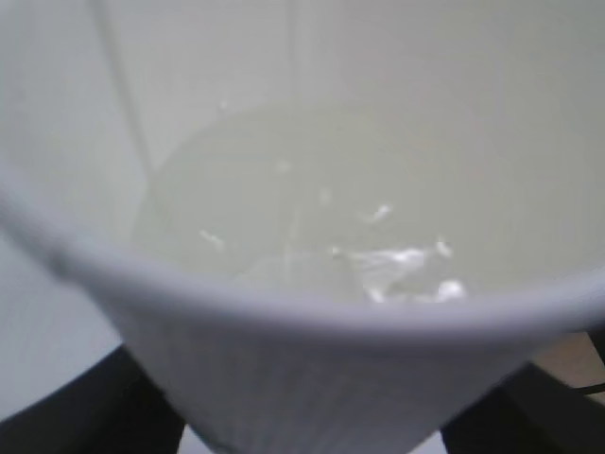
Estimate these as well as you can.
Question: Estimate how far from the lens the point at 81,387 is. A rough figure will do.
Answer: That's 80 millimetres.

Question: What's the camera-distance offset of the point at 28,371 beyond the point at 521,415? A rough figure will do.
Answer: Estimated 213 millimetres.

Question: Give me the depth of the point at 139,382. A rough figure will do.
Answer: Depth: 82 millimetres.

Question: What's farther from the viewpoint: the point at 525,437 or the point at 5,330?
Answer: the point at 5,330

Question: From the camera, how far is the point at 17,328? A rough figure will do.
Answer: Looks like 302 millimetres.

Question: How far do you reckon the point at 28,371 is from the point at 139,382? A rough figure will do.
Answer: The distance is about 251 millimetres.

